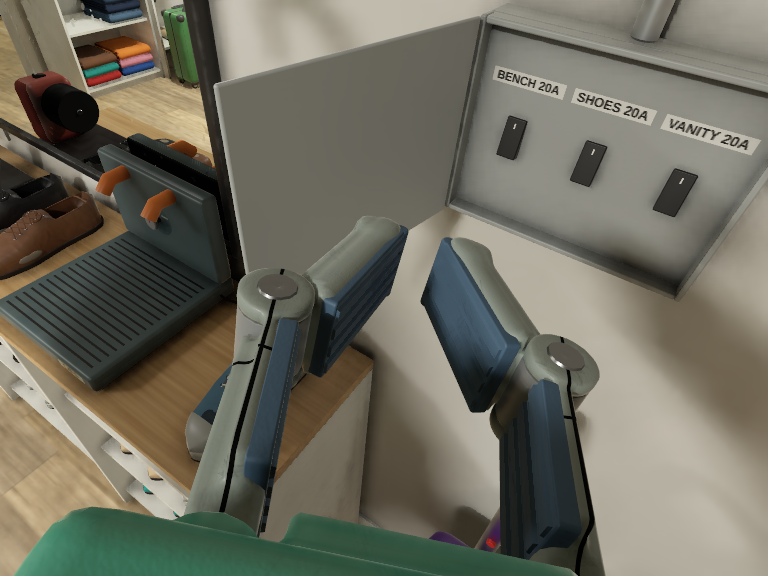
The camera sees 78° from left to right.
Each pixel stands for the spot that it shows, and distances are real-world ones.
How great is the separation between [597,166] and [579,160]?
1.7 centimetres

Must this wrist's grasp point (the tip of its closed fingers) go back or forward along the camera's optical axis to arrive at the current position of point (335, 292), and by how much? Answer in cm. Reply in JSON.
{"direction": "back", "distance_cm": 3.1}

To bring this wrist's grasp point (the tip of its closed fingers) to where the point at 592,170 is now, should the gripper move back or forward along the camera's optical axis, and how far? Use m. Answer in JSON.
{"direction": "forward", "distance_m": 0.320}

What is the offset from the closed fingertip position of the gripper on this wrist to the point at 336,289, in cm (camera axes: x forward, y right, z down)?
(-3.0, -1.8, 0.2)

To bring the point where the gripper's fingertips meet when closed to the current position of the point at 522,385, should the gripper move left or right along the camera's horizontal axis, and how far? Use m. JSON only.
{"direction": "right", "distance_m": 0.020}

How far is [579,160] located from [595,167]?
0.016 meters

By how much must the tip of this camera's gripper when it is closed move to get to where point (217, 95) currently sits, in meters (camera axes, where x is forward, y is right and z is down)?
(0.140, -0.102, -0.106)

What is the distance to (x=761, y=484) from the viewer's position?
59.5 centimetres

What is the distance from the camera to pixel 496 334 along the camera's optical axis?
0.327ft

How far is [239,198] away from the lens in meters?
0.315

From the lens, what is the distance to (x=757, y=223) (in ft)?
1.438

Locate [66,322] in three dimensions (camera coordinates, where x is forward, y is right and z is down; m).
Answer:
(0.866, -0.581, 0.063)

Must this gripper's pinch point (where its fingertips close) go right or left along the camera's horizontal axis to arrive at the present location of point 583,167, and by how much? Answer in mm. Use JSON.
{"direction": "right", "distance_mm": 181}

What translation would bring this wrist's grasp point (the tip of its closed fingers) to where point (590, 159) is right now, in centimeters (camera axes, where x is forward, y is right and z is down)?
(31.7, 18.5, -11.9)

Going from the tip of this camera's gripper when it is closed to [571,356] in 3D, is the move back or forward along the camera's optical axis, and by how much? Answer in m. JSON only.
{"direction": "back", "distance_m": 0.031}

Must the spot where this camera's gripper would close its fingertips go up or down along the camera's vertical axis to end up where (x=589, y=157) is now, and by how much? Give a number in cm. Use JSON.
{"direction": "up", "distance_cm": 12.0}

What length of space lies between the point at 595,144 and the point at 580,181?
0.036 m

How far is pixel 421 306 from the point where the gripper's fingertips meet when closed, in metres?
0.639

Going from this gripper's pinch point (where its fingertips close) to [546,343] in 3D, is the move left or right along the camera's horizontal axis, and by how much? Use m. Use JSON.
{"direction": "right", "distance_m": 0.026}

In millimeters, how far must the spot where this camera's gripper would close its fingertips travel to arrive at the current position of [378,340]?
763
